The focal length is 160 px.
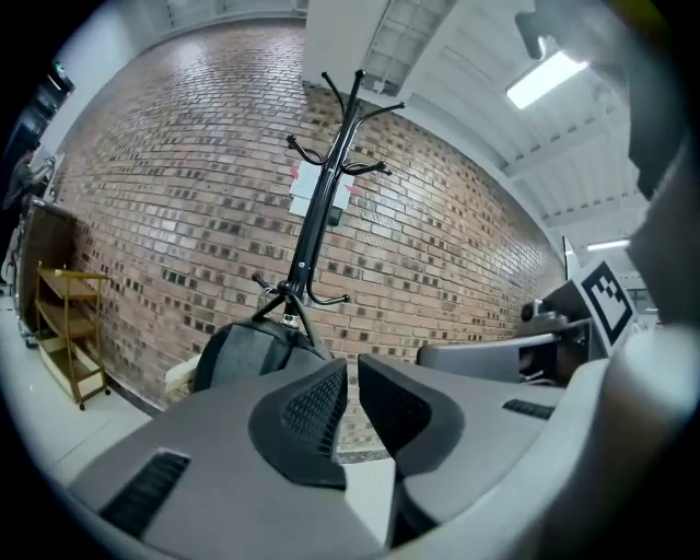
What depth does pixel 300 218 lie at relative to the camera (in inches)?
28.54

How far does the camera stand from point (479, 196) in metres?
1.075

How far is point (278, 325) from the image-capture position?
0.895 feet

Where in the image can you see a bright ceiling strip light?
[544,78]

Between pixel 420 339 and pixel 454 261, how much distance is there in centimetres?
53.3

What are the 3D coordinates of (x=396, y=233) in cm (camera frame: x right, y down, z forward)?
(23.8, -24.8, 84.9)

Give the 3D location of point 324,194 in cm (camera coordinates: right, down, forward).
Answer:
(-6.6, -20.6, 36.7)

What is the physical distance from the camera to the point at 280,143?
70.0cm

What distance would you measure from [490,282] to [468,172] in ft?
3.045

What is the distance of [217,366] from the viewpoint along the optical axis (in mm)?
180

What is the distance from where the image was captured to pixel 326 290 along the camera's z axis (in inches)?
29.36

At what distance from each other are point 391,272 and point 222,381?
0.780 metres

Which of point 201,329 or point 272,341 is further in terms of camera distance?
point 201,329

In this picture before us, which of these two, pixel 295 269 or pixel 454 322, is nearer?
pixel 295 269

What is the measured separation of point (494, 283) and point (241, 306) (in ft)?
5.525

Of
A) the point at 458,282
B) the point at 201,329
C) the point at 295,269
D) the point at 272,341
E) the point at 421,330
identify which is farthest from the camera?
the point at 458,282

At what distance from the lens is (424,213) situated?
0.905 m

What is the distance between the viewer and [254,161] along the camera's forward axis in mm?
667
